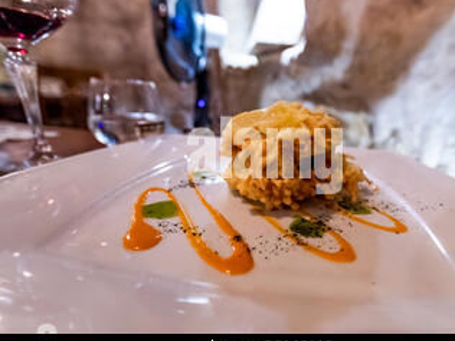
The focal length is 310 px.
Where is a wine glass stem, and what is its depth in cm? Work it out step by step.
Pixel: (29, 101)
Opposite edges: (16, 51), (45, 161)
Size in the image = sqrt((45 - 16)**2 + (161 - 51)**2) = 114 px
True size ~ 9.5 cm
Depth = focal length * true size / size in the image = 310 * 9.5 / 114 = 25.8 cm
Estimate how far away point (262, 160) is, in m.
0.17
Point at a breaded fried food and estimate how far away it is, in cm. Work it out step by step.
Pixel: (291, 131)
Opposite edges: (222, 135), (367, 180)
Size in the image = sqrt((367 - 222)**2 + (180 - 135)**2) = 152 px
True size ~ 8.7 cm
Depth = focal length * true size / size in the image = 310 * 8.7 / 152 = 17.7 cm
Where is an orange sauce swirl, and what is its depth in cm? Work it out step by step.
Pixel: (196, 241)
Opposite edges: (133, 217), (252, 258)
Size in the image = sqrt((252 - 133)**2 + (258 - 217)**2) = 126 px
True size ~ 5.5 cm
Depth = focal length * true size / size in the image = 310 * 5.5 / 126 = 13.5 cm
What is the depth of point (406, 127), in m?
0.34
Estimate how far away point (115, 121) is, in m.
0.31
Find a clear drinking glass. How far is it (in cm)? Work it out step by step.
Pixel: (124, 111)
Opposite edges: (89, 105), (163, 118)
Size in the image = sqrt((163 - 89)**2 + (118 - 105)**2) = 75 px
True size ~ 7.6 cm
Depth = focal length * true size / size in the image = 310 * 7.6 / 75 = 31.4 cm
